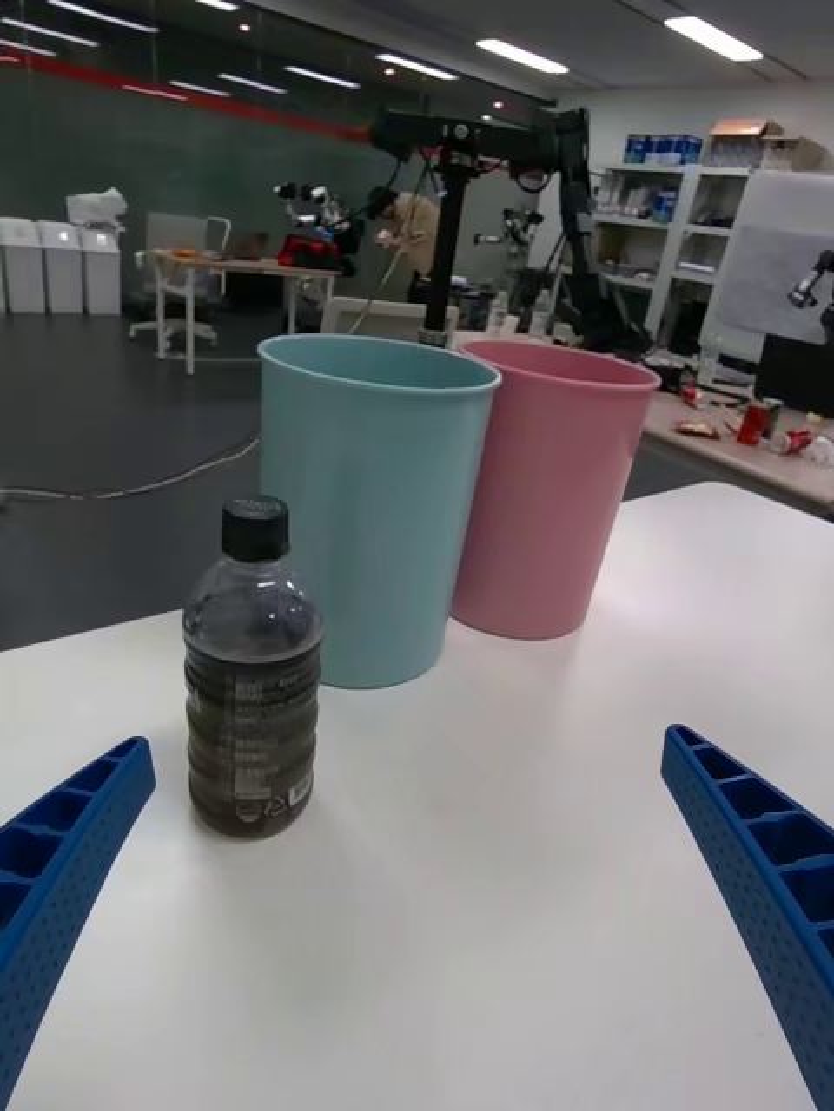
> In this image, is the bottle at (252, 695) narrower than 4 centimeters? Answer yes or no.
No.
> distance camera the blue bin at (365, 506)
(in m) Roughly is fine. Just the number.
0.42
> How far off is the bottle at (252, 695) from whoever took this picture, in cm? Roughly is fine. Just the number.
32
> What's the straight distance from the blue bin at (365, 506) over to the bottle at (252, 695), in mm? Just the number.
150
